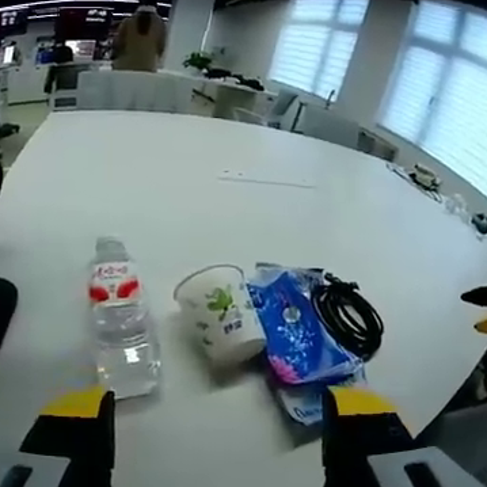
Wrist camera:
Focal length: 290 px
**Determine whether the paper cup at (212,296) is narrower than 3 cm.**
nope

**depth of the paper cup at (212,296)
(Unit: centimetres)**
I'd estimate 24.8 cm.

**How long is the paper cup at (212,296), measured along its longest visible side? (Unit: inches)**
I'd say 3.5 in.

